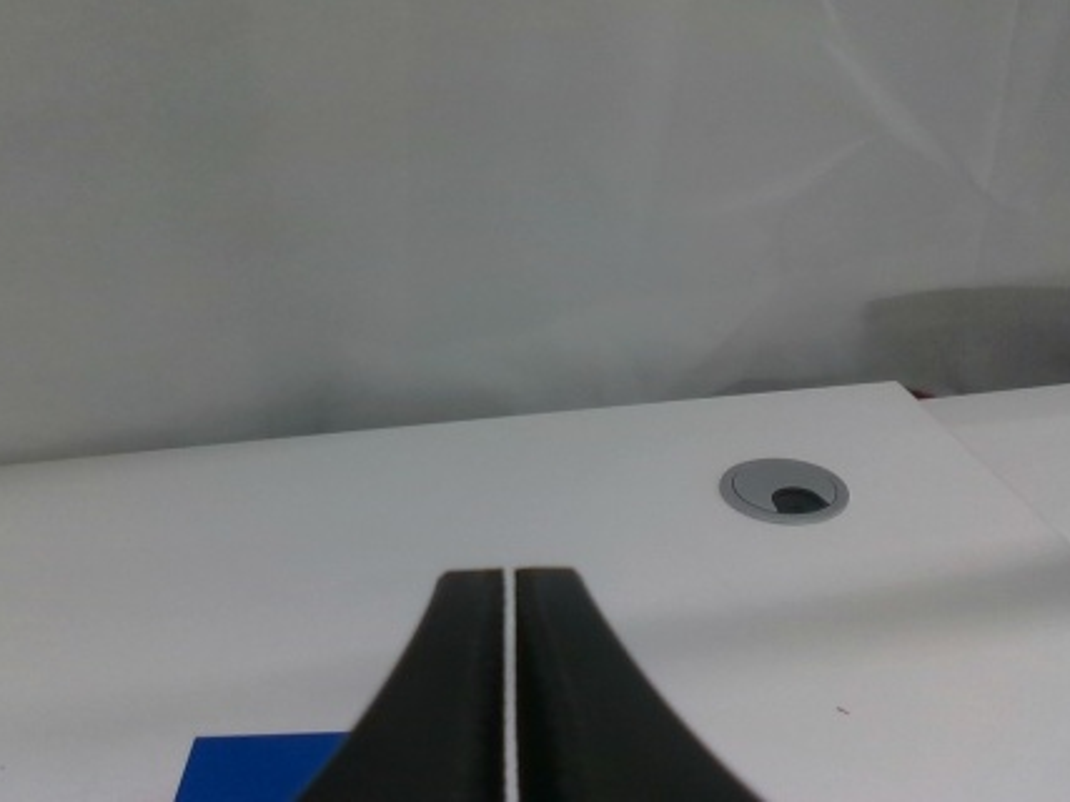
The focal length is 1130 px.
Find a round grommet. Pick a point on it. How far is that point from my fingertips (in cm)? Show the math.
Where the fingertips would meet: at (524, 662), depth ≈ 11.9 cm
Round grommet: at (780, 489), depth ≈ 52.7 cm
Forward = object depth - fingertip depth = 52.7 - 11.9 = 40.8 cm
Right of the fingertips ≈ 14.4 cm
Down from the fingertips ≈ 3.0 cm
Distance = √(forward² + right² + down²) = √(40.8² + 14.4² + 3.0²) = 43.4 cm
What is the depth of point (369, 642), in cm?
43.3
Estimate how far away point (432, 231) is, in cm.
59.1
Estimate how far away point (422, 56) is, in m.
0.553
